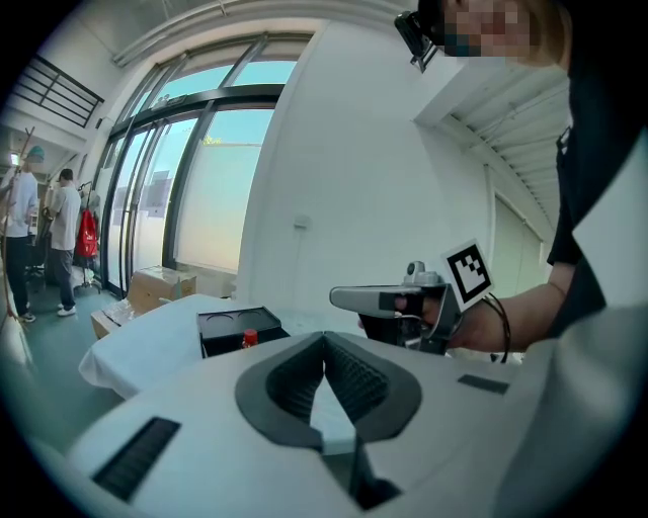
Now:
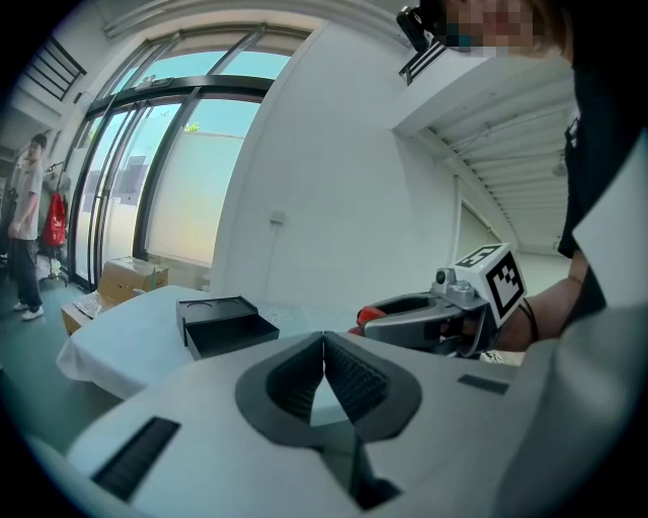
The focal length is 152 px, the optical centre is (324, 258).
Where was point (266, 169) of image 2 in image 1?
[286, 173]
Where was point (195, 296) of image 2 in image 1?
[217, 307]
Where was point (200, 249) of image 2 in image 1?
[226, 256]
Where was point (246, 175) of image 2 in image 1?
[266, 181]
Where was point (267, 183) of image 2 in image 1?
[288, 187]
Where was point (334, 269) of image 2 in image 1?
[363, 273]
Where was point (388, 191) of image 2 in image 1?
[416, 186]
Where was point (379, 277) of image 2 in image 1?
hidden
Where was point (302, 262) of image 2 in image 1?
[328, 267]
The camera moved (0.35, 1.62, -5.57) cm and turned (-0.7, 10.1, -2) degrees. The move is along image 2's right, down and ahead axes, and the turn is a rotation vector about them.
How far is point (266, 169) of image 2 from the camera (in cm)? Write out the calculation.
Same point in image 1: (286, 173)
Lens distortion: too large to triangulate
Depth by eye ≈ 93.2 cm
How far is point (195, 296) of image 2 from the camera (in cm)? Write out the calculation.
Same point in image 1: (217, 307)
Lens distortion: too large to triangulate
Depth by eye ≈ 58.7 cm
